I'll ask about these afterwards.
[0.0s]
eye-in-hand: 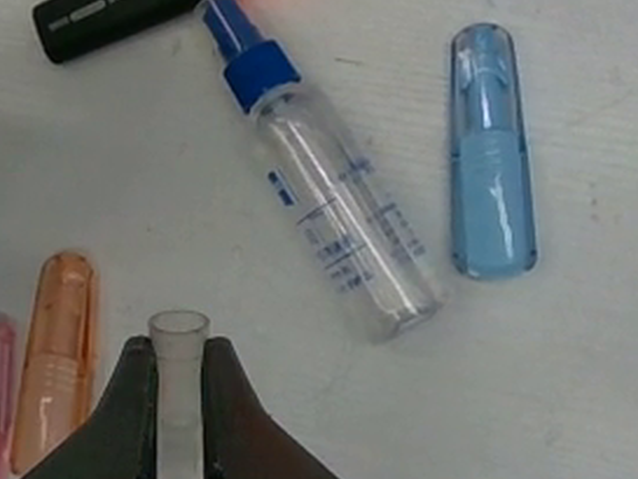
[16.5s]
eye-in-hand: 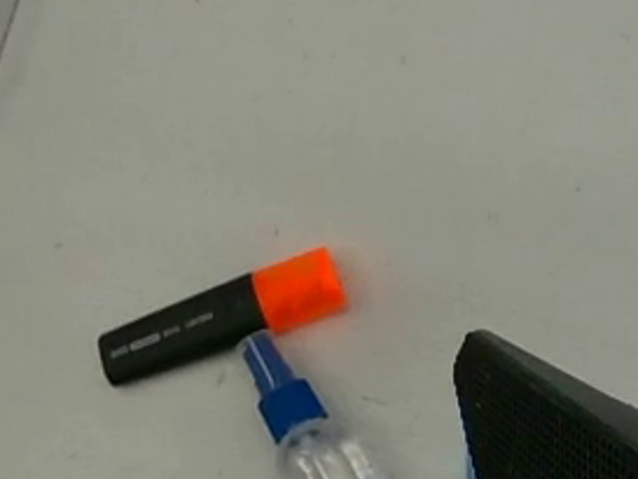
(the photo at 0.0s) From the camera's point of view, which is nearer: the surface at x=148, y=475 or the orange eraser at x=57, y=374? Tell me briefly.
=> The surface at x=148, y=475 is in front.
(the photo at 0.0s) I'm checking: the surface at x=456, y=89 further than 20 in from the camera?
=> no
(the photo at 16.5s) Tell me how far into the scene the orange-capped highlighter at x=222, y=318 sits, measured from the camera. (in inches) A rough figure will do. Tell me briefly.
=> Somewhere near 15 in.
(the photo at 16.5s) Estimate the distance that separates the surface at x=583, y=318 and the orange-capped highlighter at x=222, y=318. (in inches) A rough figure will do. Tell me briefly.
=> About 5 in.
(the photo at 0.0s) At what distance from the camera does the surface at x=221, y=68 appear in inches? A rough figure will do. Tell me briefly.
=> Roughly 13 in.
